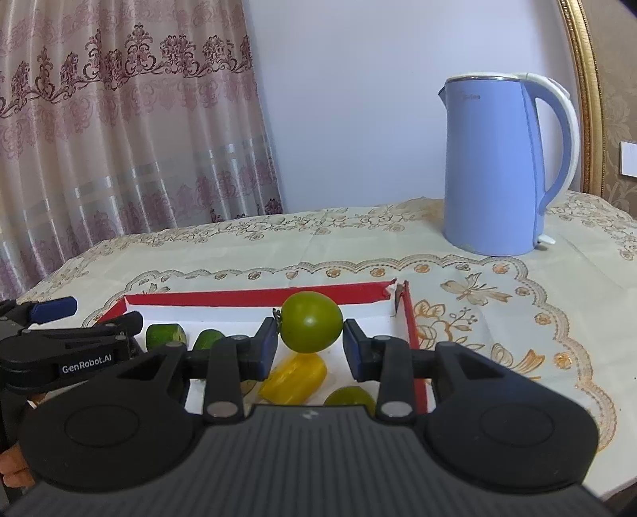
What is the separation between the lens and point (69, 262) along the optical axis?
24.30 inches

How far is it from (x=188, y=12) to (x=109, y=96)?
0.532 m

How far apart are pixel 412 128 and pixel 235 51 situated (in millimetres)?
867

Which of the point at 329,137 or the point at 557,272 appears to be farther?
the point at 329,137

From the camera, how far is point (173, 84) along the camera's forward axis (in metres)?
0.911

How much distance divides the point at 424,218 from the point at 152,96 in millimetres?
990

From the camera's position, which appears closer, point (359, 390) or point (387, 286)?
point (359, 390)

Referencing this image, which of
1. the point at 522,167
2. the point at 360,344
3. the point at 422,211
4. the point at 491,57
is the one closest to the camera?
the point at 360,344

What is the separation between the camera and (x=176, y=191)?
102.0 centimetres

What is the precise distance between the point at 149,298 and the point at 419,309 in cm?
29.7

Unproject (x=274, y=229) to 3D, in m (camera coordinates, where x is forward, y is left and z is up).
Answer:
(0.543, 0.065, 0.041)

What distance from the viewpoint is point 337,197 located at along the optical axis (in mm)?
1270

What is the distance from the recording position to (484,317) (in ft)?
0.771

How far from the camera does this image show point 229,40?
1063mm

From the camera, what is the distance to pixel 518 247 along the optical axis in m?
0.318

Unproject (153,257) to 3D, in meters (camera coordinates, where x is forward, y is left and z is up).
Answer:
(0.527, 0.307, -0.011)

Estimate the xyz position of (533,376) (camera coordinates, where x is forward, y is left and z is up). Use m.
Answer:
(0.161, -0.169, -0.094)

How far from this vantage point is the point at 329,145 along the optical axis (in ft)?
3.898

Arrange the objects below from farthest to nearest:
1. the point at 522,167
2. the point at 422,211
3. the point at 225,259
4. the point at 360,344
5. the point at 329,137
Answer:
the point at 329,137
the point at 422,211
the point at 225,259
the point at 522,167
the point at 360,344

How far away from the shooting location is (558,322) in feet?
0.647

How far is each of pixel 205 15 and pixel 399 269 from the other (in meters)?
1.338

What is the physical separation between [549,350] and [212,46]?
1.410 meters

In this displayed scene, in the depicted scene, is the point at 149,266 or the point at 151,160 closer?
the point at 149,266
